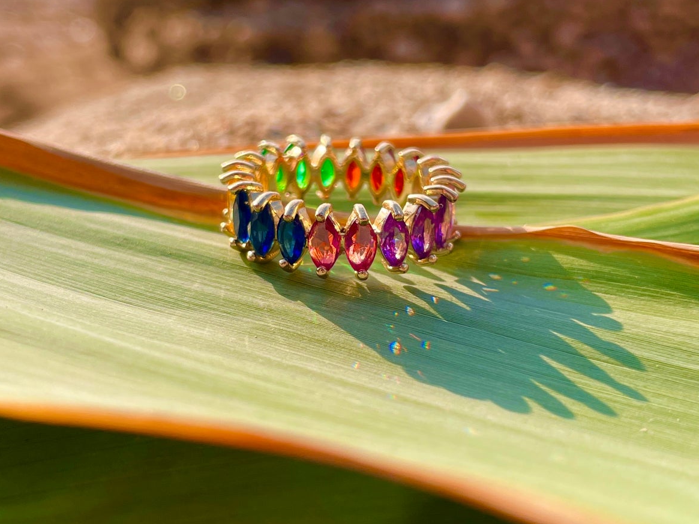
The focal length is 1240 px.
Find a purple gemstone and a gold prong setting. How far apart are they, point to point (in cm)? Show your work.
Purple gemstone: at (422, 232), depth: about 11.2 cm
Gold prong setting: at (317, 230), depth: about 11.1 cm
Gap across the image: about 0.9 cm
Depth gap = 11.2 - 11.1 = 0.1 cm
Distance = sqrt(gap across the image^2 + depth gap^2) = sqrt(0.9^2 + 0.1^2) = 0.9 cm
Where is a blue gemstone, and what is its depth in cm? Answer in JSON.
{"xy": [240, 216], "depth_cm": 11.0}
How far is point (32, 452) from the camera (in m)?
0.09
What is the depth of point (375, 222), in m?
0.11
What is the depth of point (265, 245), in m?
0.11
